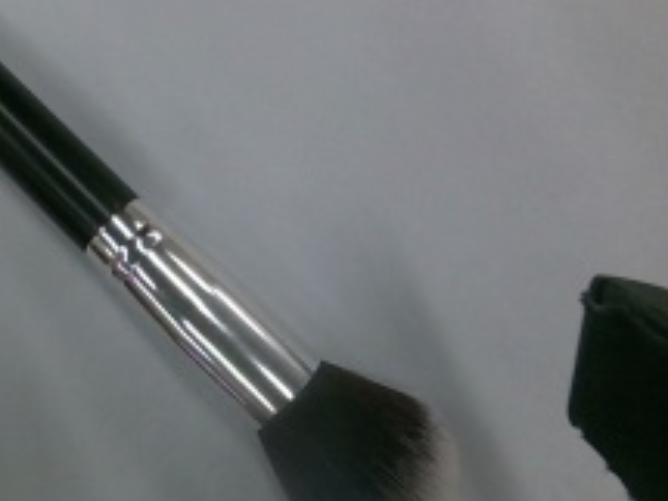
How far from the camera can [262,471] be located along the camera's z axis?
150mm

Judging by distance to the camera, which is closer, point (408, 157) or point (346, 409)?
point (346, 409)

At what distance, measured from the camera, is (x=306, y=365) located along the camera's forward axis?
137mm

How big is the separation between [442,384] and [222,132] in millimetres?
74

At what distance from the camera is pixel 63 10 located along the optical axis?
0.146 metres

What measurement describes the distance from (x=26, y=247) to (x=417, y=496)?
98 mm

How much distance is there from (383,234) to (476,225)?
2.0cm

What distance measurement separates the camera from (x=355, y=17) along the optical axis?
153 millimetres

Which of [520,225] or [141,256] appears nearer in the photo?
[141,256]

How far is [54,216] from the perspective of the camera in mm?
134

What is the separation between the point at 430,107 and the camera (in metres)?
0.155

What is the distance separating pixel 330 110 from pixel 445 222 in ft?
0.116

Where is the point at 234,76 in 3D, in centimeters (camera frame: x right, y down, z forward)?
(-2.2, -3.9, 15.0)

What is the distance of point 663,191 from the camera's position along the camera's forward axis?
0.160 meters

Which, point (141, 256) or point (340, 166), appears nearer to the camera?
point (141, 256)

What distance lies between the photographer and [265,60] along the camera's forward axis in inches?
5.94

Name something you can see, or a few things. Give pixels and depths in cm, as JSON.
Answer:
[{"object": "brush", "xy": [150, 275], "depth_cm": 13.3}]

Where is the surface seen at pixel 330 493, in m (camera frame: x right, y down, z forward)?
(-0.001, 0.046, 0.129)
